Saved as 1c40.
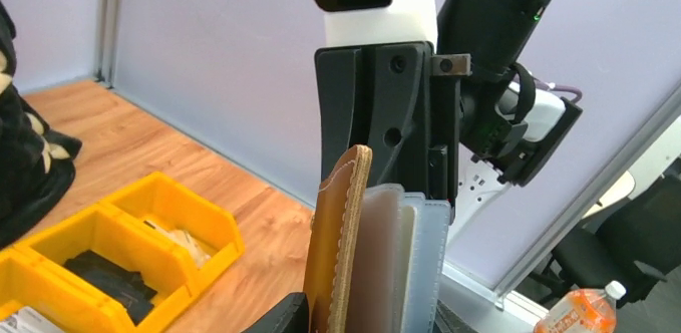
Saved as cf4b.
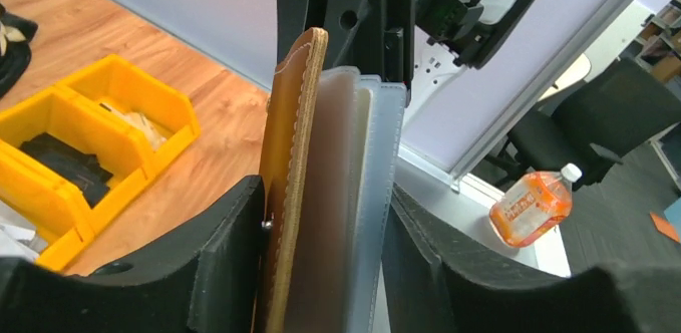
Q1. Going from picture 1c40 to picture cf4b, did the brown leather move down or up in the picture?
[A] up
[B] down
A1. A

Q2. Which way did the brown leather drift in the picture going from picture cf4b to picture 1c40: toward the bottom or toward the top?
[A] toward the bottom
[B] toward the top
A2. A

